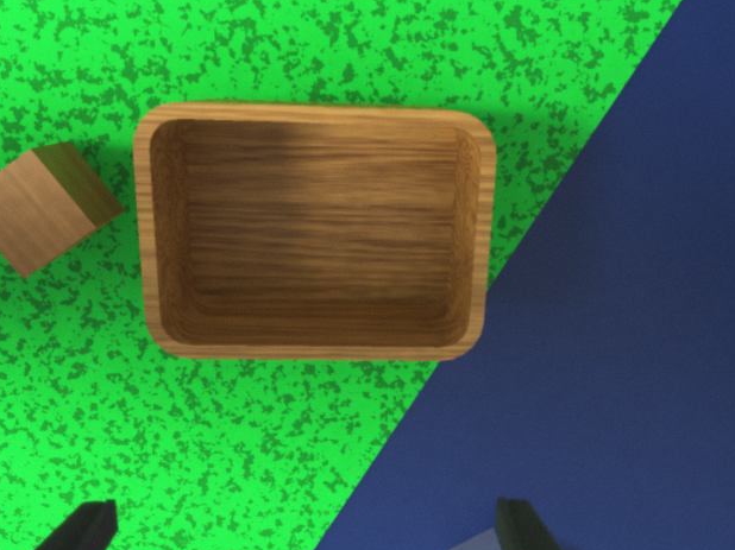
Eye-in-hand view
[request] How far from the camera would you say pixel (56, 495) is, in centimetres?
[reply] 27.7
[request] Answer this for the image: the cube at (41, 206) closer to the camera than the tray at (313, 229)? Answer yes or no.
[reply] yes
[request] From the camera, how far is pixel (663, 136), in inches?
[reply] 9.6
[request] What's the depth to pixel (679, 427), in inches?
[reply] 11.0
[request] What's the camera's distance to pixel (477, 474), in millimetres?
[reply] 282
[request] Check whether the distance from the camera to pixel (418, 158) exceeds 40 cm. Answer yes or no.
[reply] no
